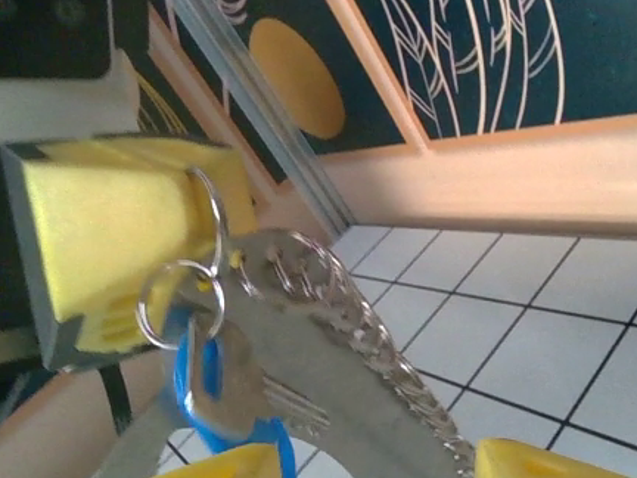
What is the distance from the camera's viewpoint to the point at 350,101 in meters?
0.74

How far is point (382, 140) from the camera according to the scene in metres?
0.74

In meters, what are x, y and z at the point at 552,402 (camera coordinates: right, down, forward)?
(0.176, 0.122, 0.421)

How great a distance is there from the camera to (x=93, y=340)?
138mm

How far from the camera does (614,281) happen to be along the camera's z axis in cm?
48.3

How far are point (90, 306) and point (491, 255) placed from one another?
549mm

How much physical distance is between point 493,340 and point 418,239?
0.25 metres

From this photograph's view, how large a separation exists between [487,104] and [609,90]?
132mm

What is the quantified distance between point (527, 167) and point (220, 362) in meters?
0.53

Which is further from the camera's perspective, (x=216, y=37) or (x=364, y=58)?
(x=216, y=37)

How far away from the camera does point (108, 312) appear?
12.8cm

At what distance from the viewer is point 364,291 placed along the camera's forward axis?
2.353 ft

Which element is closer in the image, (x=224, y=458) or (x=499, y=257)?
(x=224, y=458)

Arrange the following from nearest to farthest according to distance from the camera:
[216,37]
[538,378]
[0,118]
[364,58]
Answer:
[0,118], [538,378], [364,58], [216,37]

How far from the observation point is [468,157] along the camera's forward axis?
64.5cm

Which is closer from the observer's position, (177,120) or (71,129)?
(71,129)

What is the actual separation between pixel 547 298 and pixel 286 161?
1.615 feet

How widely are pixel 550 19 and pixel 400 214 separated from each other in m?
0.40

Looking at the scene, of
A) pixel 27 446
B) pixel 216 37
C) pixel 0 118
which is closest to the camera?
pixel 0 118

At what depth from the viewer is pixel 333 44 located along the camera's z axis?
68.9 centimetres

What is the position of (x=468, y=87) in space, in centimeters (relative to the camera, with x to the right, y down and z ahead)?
(15.0, -15.1, 57.8)

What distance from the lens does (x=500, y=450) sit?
81mm

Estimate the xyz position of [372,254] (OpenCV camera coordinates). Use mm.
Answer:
(73, 21, 784)
